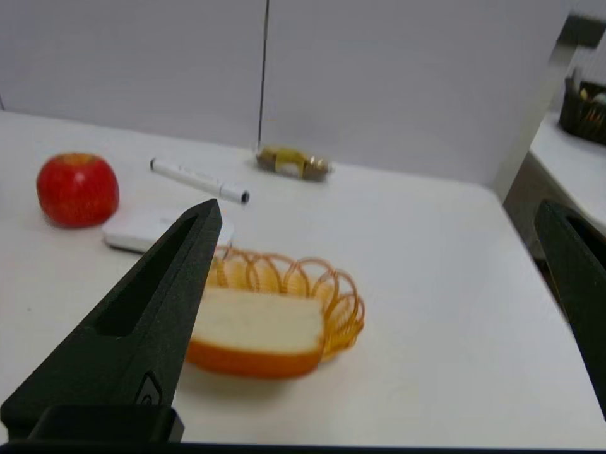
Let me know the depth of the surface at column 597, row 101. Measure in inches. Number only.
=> 35.6
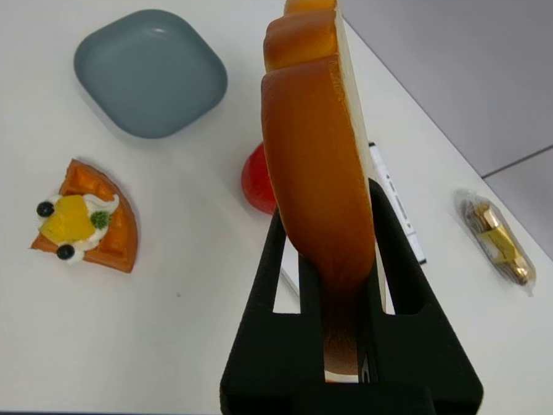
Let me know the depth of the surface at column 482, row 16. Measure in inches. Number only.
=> 15.3
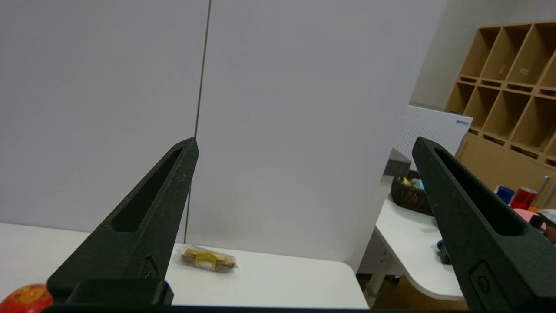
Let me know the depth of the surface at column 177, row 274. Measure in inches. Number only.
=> 22.4
